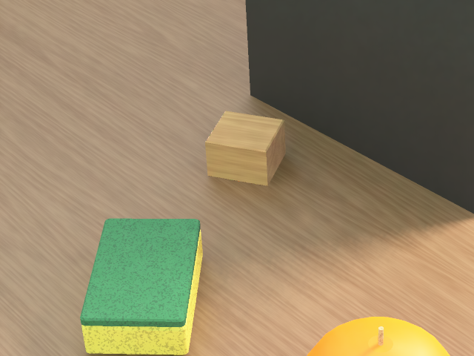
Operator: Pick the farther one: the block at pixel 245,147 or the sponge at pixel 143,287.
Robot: The block
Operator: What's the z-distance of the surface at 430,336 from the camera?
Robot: 585 mm
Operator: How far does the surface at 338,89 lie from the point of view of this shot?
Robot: 811 mm
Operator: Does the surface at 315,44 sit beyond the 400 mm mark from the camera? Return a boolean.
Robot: True
